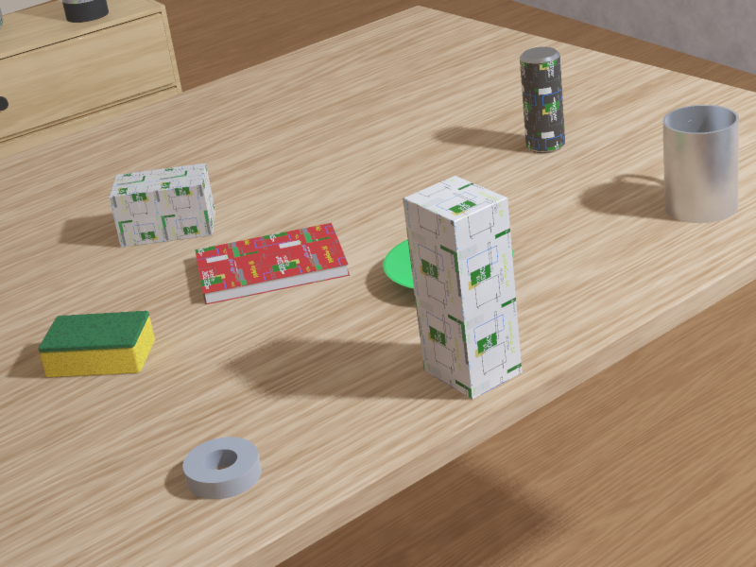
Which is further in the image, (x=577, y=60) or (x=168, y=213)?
(x=577, y=60)

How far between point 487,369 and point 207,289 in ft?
1.29

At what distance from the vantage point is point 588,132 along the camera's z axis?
186.9cm

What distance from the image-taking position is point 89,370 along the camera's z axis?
145.8 centimetres

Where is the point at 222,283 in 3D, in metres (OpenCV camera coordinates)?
(-0.181, -0.001, 1.579)

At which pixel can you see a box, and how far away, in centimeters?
(163, 205), 170.4 centimeters

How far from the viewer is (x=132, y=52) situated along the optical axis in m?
2.79

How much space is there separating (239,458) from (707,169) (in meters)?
0.66

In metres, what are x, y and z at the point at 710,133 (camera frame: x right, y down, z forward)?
(0.377, -0.170, 1.543)

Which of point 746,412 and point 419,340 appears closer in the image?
point 419,340

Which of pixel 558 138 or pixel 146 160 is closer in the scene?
pixel 558 138

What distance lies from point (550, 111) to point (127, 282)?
23.47 inches

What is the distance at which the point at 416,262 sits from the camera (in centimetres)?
132.2

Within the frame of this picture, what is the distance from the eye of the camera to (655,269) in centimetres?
151.5

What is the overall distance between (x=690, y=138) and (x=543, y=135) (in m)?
0.29

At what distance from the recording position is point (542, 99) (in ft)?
5.85

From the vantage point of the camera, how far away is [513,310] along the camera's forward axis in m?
1.33

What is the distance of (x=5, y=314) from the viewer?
1.61 meters

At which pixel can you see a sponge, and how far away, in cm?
[96, 344], 144.2 cm
